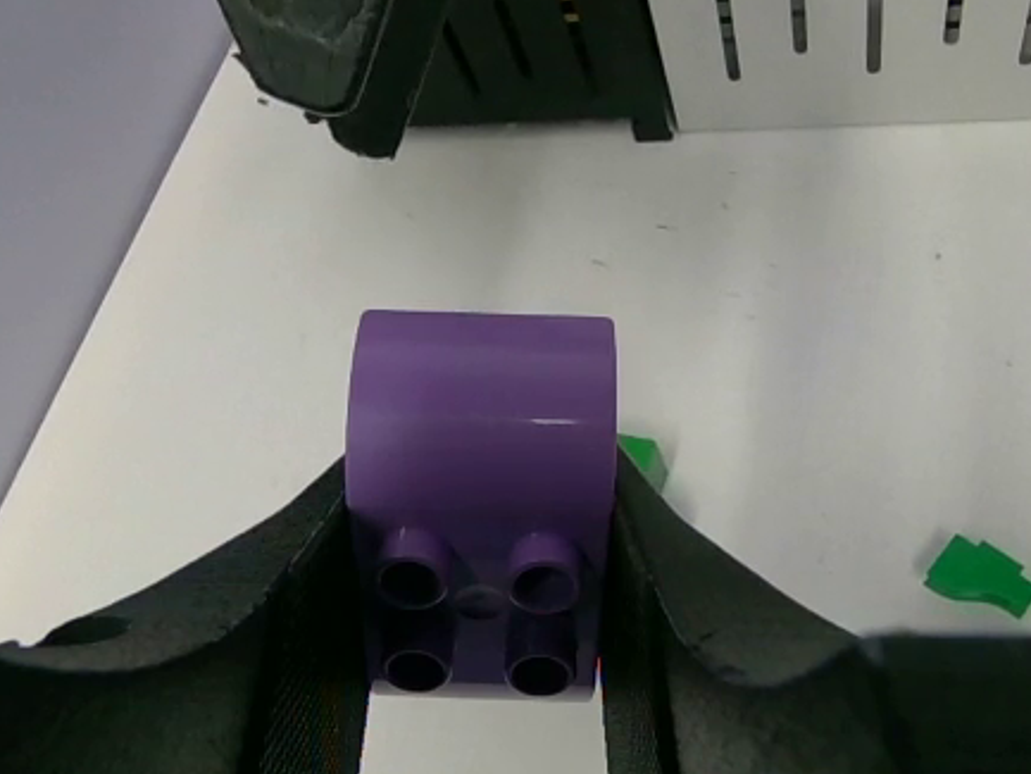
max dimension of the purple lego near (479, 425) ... 0.05 m
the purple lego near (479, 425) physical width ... 0.03 m
